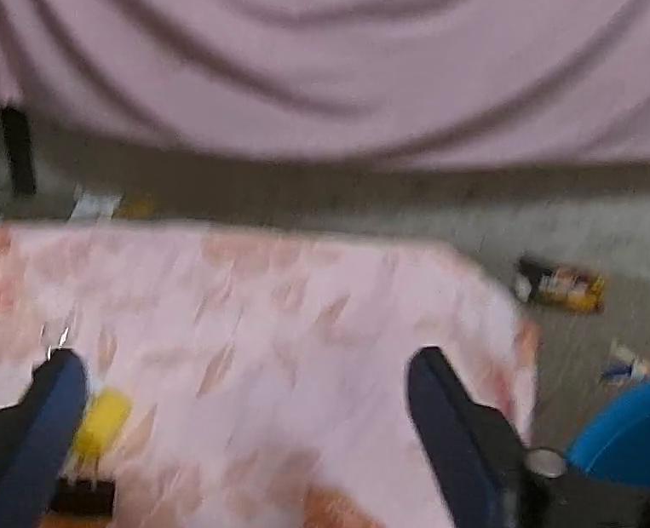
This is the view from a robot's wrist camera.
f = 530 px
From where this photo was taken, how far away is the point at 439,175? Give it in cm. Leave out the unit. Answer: 108.9
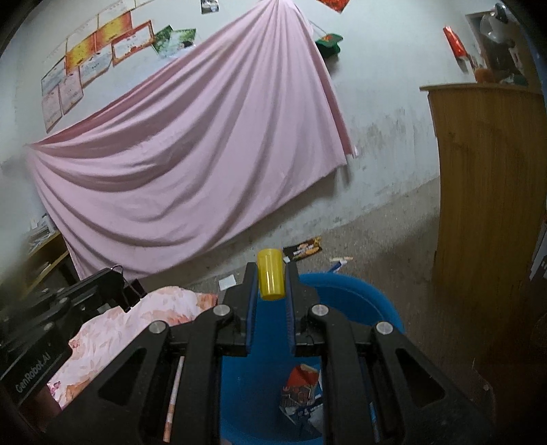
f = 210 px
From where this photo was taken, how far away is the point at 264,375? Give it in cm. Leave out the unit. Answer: 31.4
